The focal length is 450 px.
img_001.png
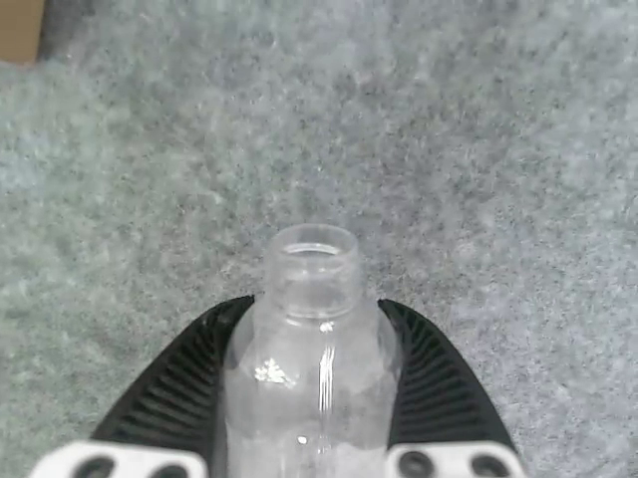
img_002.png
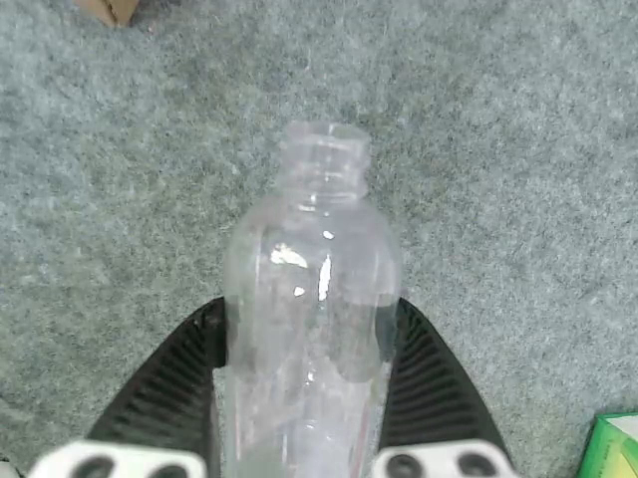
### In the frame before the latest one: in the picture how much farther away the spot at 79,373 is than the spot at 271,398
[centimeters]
Roughly 4.6 cm

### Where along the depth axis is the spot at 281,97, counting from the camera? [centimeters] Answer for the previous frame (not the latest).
Roughly 14.9 cm

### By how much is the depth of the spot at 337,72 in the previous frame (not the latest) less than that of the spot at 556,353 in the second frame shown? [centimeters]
12.2 cm

